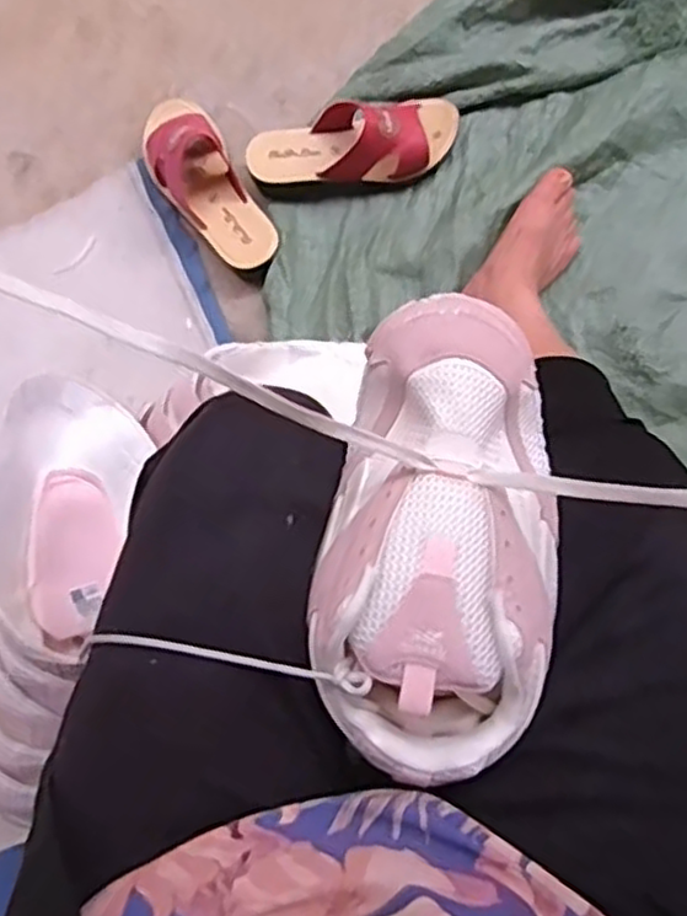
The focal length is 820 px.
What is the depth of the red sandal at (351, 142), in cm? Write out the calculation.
Edges: (247, 146), (455, 140)
Real span ≈ 22.1 cm
Span in pixels = √((455 - 247)² + (146 - 140)²) = 208 px
Depth = focal length · real span / span in pixels = 820 · 22.1 / 208 = 87.1 cm
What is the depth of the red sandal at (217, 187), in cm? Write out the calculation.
Edges: (156, 105), (254, 274)
Real span ≈ 20.9 cm
Span in pixels = √((254 - 156)² + (274 - 105)²) = 195 px
Depth = focal length · real span / span in pixels = 820 · 20.9 / 195 = 87.9 cm
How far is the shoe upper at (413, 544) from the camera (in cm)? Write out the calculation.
Edges: (447, 292), (428, 786)
Real span ≈ 26.3 cm
Span in pixels = √((447 - 428)² + (786 - 292)²) = 494 px
Depth = focal length · real span / span in pixels = 820 · 26.3 / 494 = 43.7 cm
